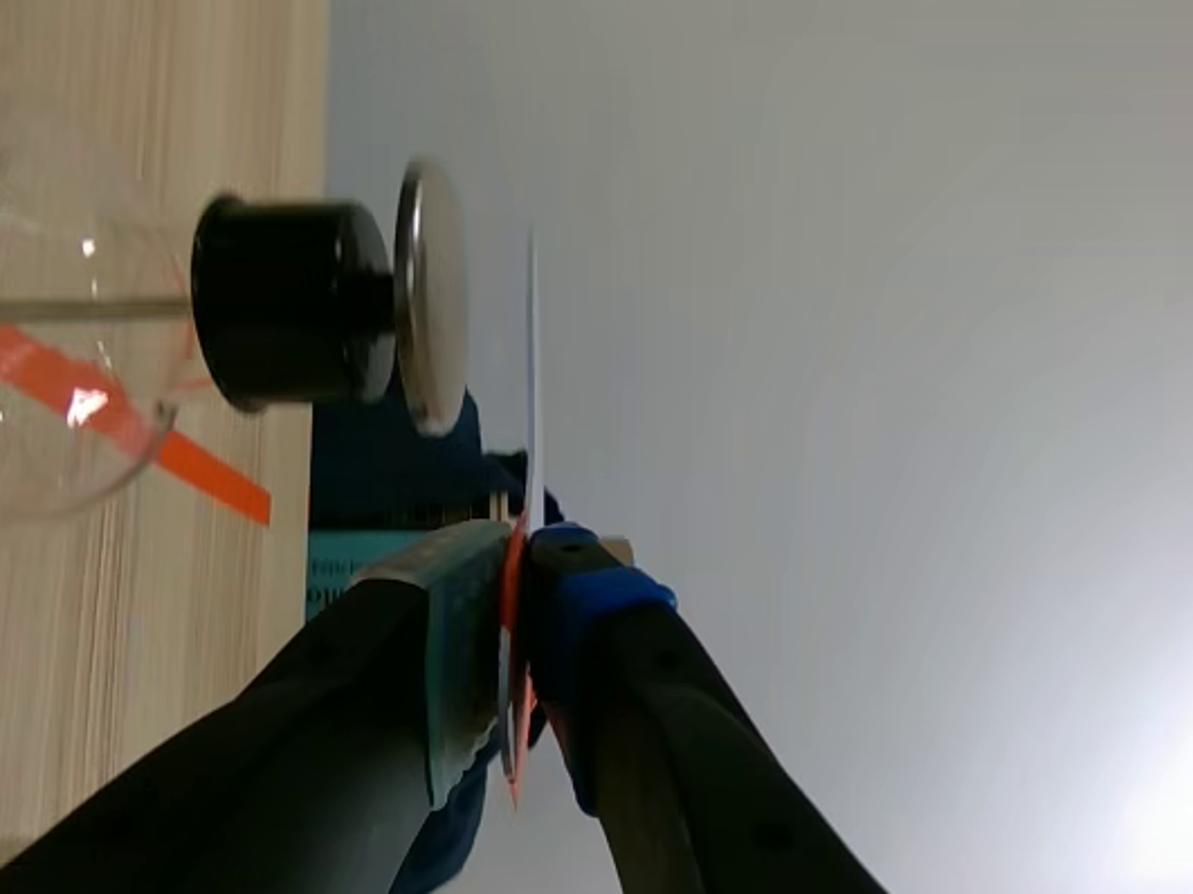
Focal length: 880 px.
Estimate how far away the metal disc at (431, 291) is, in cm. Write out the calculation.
Real span ≈ 5.0 cm
Endpoints: (431, 160), (431, 434)
Span in the image = 434 − 160 = 274 px
Depth = focal length × real span ÷ span in the image = 880 × 5.0 ÷ 274 = 16.1 cm
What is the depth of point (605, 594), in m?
0.104
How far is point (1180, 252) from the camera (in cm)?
97.7
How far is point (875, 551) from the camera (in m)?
1.175
